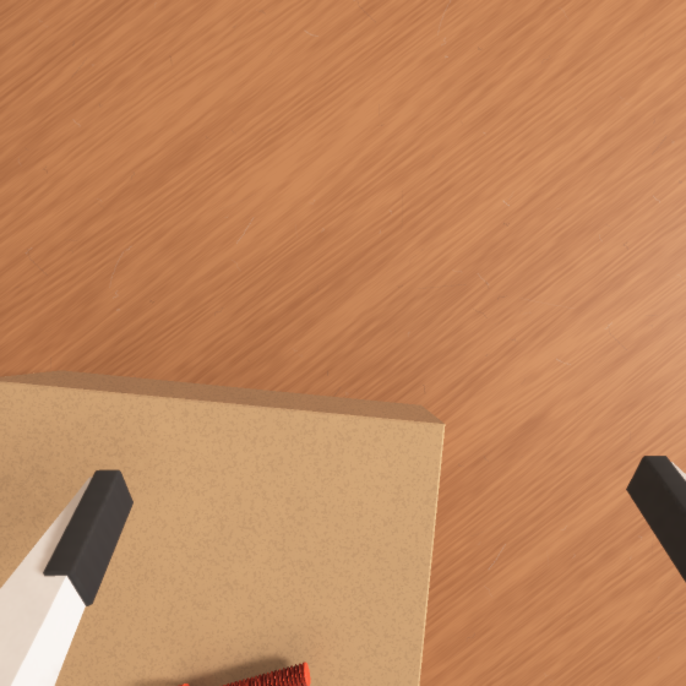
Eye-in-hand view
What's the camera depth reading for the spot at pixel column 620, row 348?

240 mm

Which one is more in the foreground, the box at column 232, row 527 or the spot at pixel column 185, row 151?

The box at column 232, row 527

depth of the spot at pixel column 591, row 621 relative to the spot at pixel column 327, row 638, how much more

57 mm

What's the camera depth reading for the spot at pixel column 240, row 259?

239 mm

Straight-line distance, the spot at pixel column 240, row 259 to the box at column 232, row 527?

128 mm

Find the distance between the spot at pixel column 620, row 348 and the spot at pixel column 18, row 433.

276 mm

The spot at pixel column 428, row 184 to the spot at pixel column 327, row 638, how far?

210 mm

